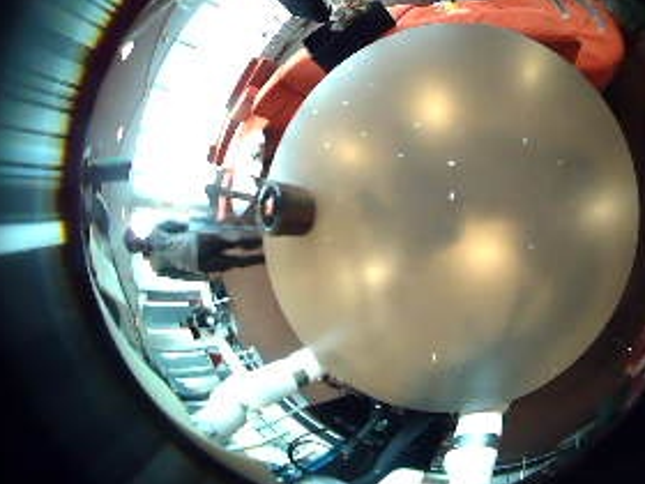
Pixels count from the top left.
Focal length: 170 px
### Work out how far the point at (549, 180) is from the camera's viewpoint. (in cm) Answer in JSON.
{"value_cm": 7.7}

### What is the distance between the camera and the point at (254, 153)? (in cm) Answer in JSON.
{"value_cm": 151.0}

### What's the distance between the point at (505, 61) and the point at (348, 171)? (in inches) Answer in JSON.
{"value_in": 14.6}

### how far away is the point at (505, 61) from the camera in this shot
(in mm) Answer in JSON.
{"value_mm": 59}

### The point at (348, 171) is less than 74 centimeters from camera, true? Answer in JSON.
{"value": true}

